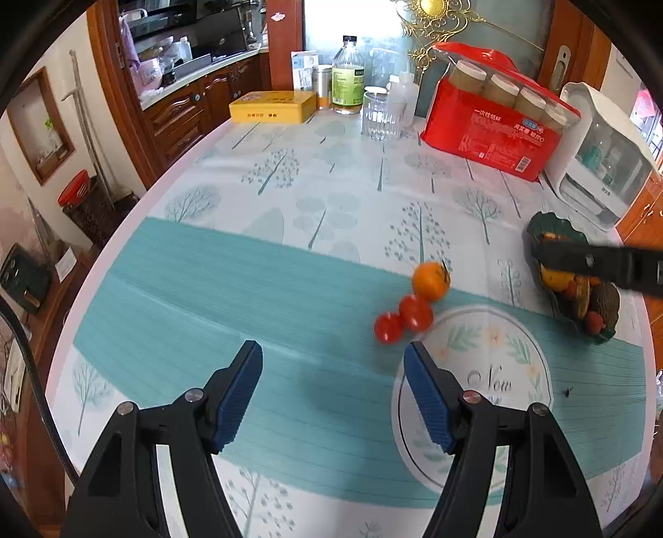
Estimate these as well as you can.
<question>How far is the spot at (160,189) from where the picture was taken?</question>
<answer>Approximately 35.2 centimetres.</answer>
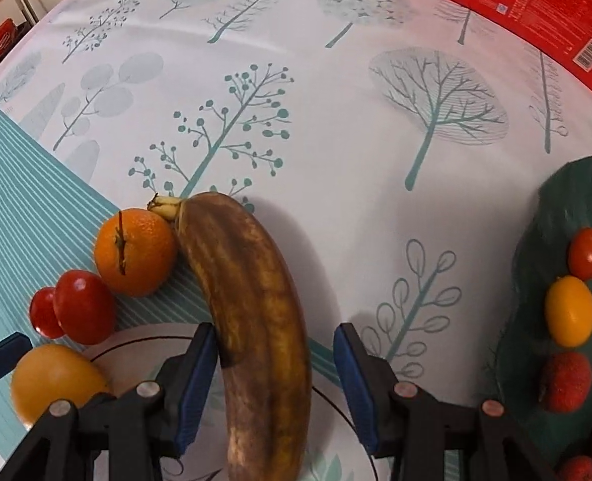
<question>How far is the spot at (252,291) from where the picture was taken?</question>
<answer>Approximately 10.5 centimetres.</answer>
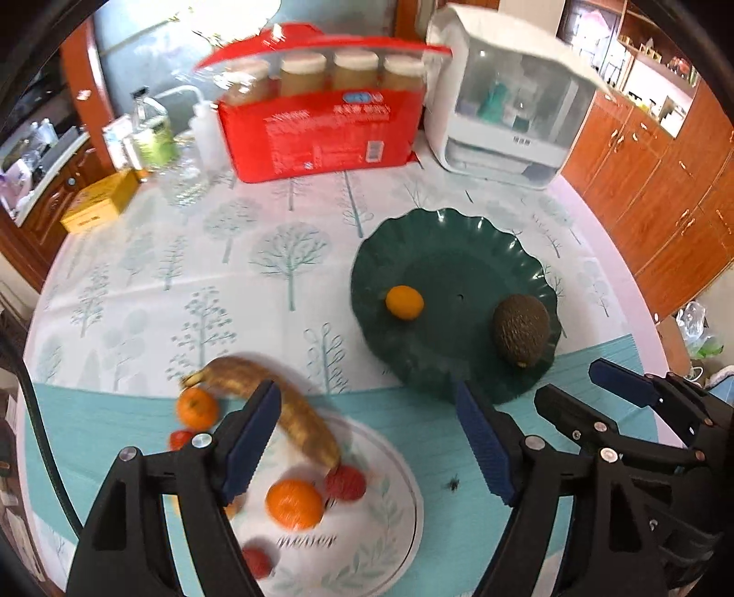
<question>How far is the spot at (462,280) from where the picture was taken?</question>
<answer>Approximately 30.6 centimetres.</answer>
